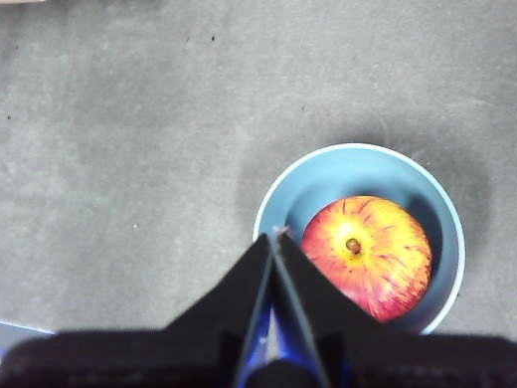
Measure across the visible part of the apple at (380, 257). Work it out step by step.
Physical size ~ 7.2 cm
Endpoints: (325, 207), (422, 295)
Apparent size = sqrt((422 - 325)**2 + (295 - 207)**2) = 131 px
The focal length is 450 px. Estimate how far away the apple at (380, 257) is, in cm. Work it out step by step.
Distance from the camera = focal length * physical size / apparent size = 450 * 7.2 / 131 = 24.7 cm
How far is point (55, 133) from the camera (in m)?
0.42
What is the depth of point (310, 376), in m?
0.07
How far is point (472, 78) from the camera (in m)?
0.32
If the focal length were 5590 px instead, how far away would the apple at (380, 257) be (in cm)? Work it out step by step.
Distance from the camera = focal length * physical size / apparent size = 5590 * 7.2 / 131 = 307.2 cm
